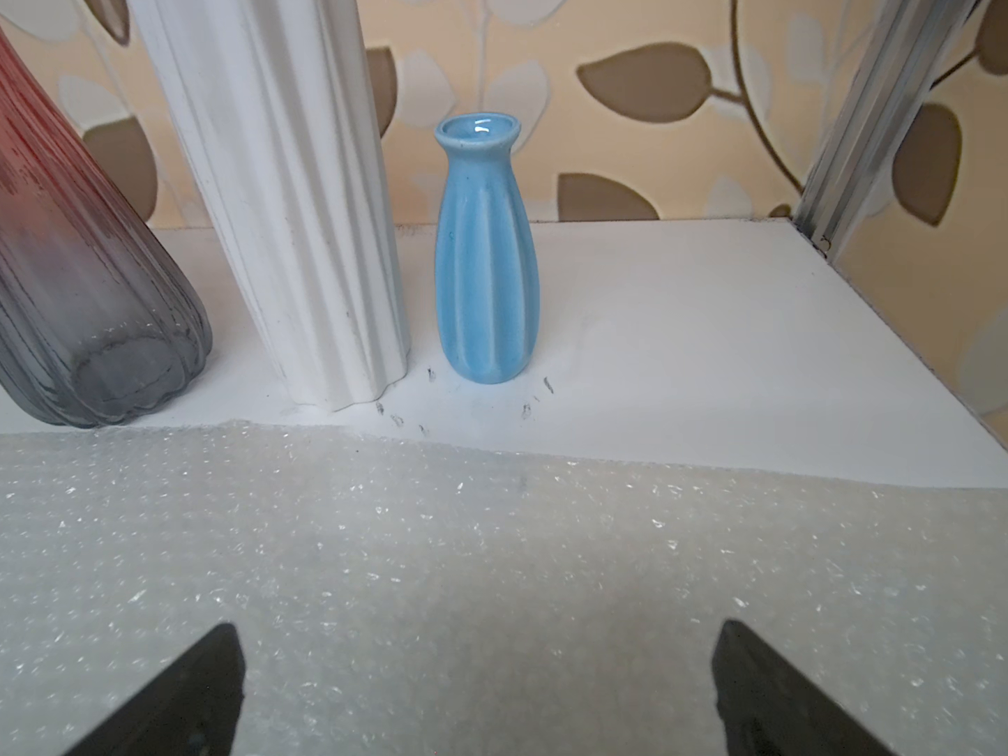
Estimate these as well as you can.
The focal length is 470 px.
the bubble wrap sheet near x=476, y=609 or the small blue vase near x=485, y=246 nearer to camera It looks like the bubble wrap sheet is nearer.
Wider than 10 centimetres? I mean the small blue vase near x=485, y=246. No
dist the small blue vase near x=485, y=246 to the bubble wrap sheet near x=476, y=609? Close to 155 millimetres.
